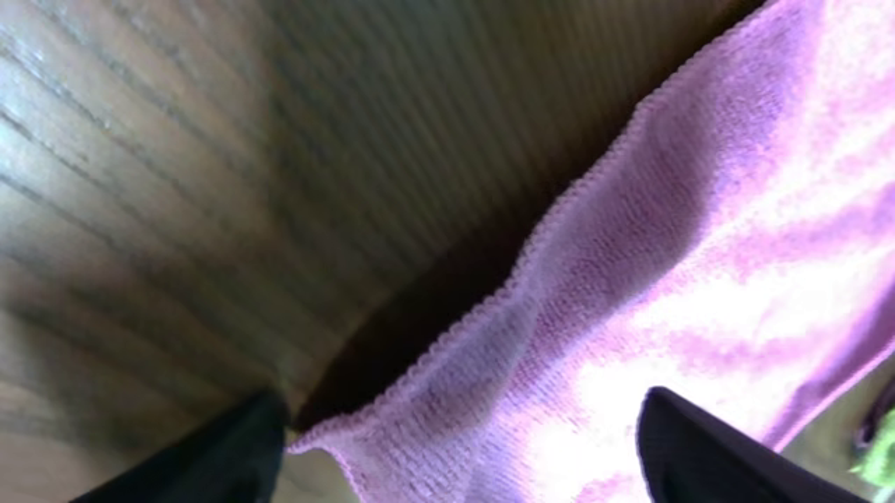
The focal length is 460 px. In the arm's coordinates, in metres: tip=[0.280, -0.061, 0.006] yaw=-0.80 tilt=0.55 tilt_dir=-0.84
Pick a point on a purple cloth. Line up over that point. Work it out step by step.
Purple cloth: at (701, 284)
Going straight down, the gripper lands at: (441, 406)
Offset right in the image ~ 0.104 m
Offset up in the image ~ -0.005 m, after correcting for the viewing angle (in raw pixels, the point is above the landing spot)
Image right, in the arm's axes = (cos(yaw), sin(yaw)) = (cos(-0.80), sin(-0.80)) = (0.697, -0.717)
Image up, in the arm's axes = (-sin(yaw), cos(yaw)) = (0.717, 0.697)
Move = offset right * image right + offset up * image up = 0.104 * (0.697, -0.717) + (-0.005) * (0.717, 0.697) = (0.069, -0.078) m
Goal = tip + move = (0.280, -0.061) + (0.069, -0.078) = (0.349, -0.139) m
Distance to move = sqrt(0.069**2 + (-0.078)**2) = 0.104 m
Already lined up (within 0.02 m)? 0.104 >= 0.02, so no
